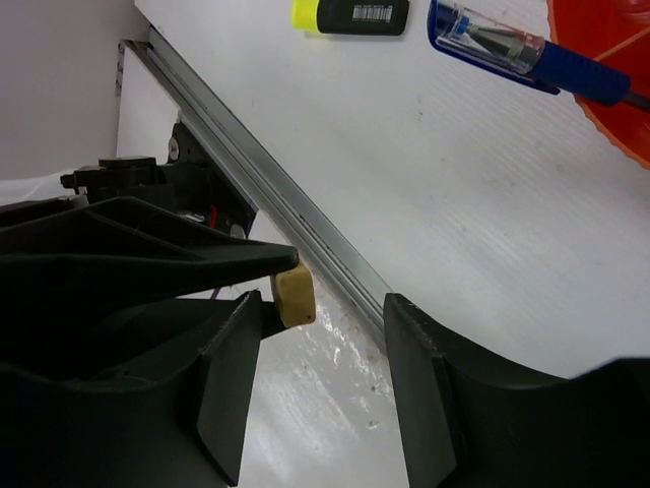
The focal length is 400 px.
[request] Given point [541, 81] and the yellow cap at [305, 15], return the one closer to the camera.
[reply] point [541, 81]
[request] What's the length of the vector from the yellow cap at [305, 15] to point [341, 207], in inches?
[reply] 6.0 inches
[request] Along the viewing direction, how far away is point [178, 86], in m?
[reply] 0.525 metres
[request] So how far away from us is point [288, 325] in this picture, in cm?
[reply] 15.1 centimetres
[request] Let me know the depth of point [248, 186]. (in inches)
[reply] 17.3 inches
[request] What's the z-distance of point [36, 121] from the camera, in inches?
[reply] 23.6 inches
